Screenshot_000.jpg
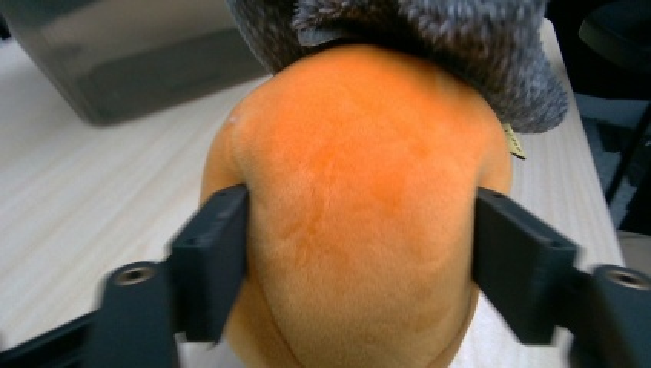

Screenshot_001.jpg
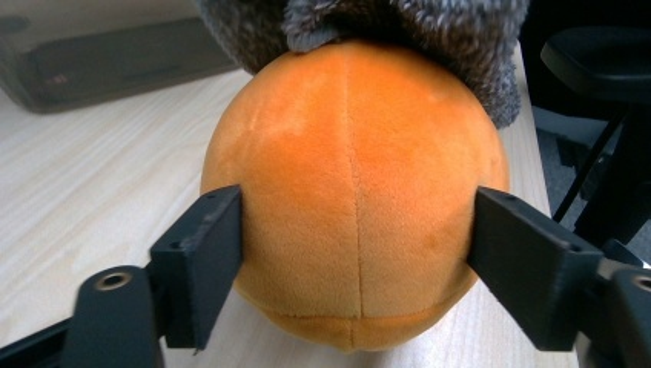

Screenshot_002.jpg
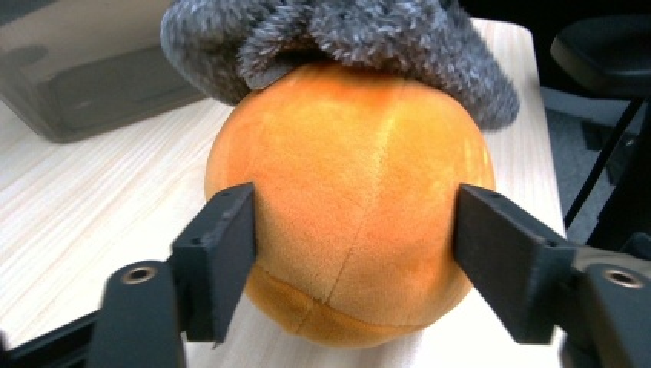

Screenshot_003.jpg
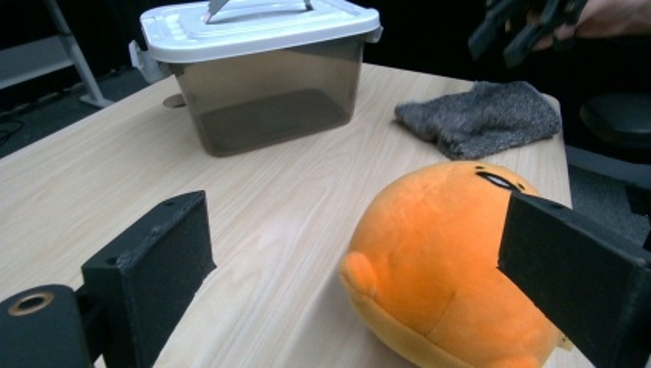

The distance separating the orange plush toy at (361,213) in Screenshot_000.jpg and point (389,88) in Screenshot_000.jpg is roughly 33 mm.
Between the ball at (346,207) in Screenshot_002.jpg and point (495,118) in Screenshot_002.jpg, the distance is 99 mm.
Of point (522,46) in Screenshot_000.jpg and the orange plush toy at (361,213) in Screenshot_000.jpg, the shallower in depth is the orange plush toy at (361,213) in Screenshot_000.jpg.
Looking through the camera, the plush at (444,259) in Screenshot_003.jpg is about 163 mm away.
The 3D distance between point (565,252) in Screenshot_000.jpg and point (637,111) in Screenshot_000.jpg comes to 1560 mm.
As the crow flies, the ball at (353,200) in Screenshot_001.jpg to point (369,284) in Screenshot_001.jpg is 21 mm.
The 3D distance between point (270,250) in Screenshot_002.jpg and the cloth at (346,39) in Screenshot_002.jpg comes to 62 mm.
